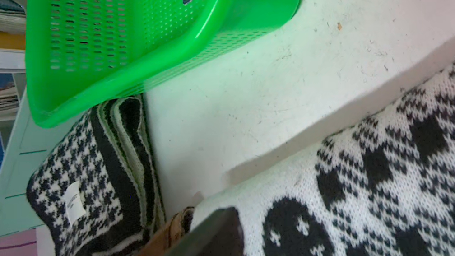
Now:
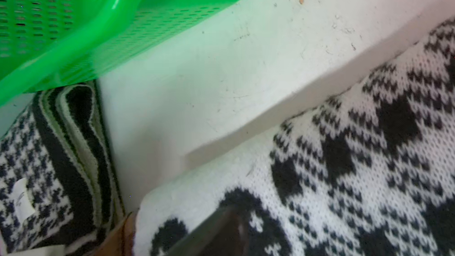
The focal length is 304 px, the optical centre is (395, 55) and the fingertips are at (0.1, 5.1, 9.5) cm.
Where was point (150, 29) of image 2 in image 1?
[209, 49]
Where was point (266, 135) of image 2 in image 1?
[310, 150]
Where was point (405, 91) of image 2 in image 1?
[434, 111]
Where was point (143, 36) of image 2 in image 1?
[201, 55]
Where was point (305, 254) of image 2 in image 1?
[347, 253]
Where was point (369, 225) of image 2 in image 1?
[405, 224]
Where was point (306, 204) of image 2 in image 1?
[348, 209]
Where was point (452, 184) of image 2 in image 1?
out of view
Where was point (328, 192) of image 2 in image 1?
[369, 197]
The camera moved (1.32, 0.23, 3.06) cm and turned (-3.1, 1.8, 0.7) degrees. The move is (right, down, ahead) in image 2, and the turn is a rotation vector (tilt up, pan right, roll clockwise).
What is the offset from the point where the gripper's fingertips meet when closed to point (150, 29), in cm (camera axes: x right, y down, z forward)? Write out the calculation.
Match in image 1: (209, 49)
Lens distortion: small
With the camera's turn undone = (209, 49) rotated by (3.1, -1.8, -0.7) degrees = (195, 35)
Disparity in x = 195 − 150 = 45 px
Pixels from centre = 195 − 395 = -200 px
Depth = (focal length × move right − pixels from centre × move ahead) / disparity = (304 × 1.32 − (-200) × 3.06) / 45 = (401.28 − (-612)) / 45 = 1013.28 / 45 = 22.5 cm
Right of the camera = (x − centre x) × depth / focal length = (150 − 395) × 22.5 / 304 = -18.1 cm
Down from the camera = (y − centre y) × depth / focal length = (29 − 55) × 22.5 / 304 = -1.9 cm
Offset = (right, down, depth) − fingertips = (-18.1, -1.9, 22.5) − (0.1, 5.1, 9.5) = (-18.2, -7.0, 13.0) cm
Between the fingers? no
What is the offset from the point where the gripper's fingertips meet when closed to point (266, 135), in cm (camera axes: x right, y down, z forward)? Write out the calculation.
Match in image 1: (310, 150)
Lens distortion: small
With the camera's turn undone = (310, 150) rotated by (3.1, -1.8, -0.7) degrees = (302, 134)
Disparity in x = 302 − 266 = 36 px
Pixels from centre = 302 − 395 = -93 px
Depth = (focal length × move right − pixels from centre × move ahead) / disparity = (304 × 1.32 − (-93) × 3.06) / 36 = (401.28 − (-284.58)) / 36 = 685.86 / 36 = 19.1 cm
Right of the camera ≈ -8.1 cm
Down from the camera ≈ 4.7 cm
Offset = (right, down, depth) − fingertips = (-8.1, 4.7, 19.1) − (0.1, 5.1, 9.5) = (-8.2, -0.4, 9.6) cm
Between the fingers? no
